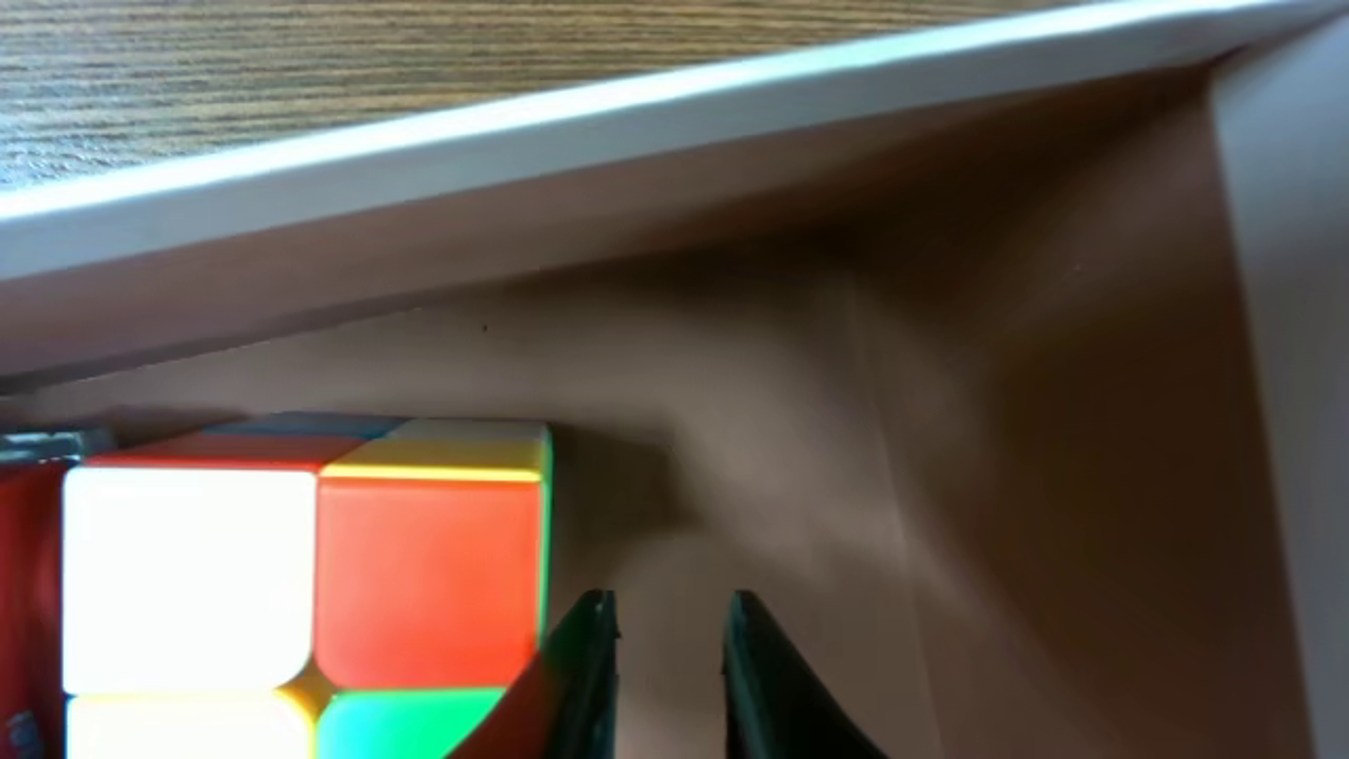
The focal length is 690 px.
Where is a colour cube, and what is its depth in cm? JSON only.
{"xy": [317, 545], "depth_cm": 8.2}
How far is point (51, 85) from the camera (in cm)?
11.2
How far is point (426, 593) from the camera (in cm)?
8.4
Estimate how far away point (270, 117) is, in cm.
11.9
